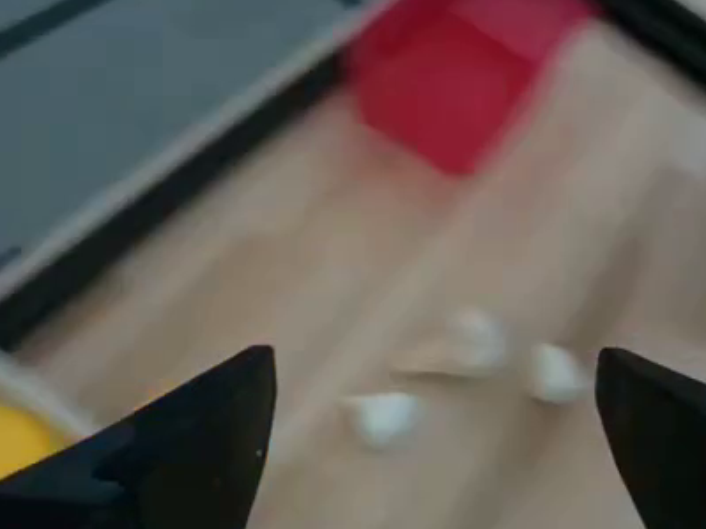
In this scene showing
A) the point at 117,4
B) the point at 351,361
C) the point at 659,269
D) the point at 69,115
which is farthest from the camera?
the point at 117,4

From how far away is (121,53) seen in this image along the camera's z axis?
153.0cm

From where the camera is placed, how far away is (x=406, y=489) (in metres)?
0.320

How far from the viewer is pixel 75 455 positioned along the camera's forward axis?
0.222 ft

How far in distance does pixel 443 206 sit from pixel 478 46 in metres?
0.176

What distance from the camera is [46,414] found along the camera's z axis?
0.255 meters

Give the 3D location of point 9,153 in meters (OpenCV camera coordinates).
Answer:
(-0.770, -0.250, 1.345)

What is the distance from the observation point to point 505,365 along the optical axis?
1.198 feet

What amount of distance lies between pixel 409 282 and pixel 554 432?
133mm

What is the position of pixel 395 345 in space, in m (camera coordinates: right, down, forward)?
(0.027, 0.051, 0.360)

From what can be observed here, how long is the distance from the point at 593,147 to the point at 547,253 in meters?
0.123

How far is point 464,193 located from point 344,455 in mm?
209

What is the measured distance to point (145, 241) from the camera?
0.364 m

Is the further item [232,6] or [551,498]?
[232,6]

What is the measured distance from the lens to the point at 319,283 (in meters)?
0.371

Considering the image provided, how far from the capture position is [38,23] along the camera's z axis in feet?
5.014

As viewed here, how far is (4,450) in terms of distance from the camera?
0.255 metres

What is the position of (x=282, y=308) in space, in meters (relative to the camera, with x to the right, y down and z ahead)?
(-0.043, 0.028, 0.359)

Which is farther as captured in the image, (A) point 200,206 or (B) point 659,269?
(B) point 659,269

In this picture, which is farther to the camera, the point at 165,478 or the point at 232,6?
the point at 232,6

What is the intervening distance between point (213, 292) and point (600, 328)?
26.3 cm

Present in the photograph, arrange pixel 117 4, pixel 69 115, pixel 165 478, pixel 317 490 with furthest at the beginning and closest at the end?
pixel 117 4, pixel 69 115, pixel 317 490, pixel 165 478

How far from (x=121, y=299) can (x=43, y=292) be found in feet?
0.131
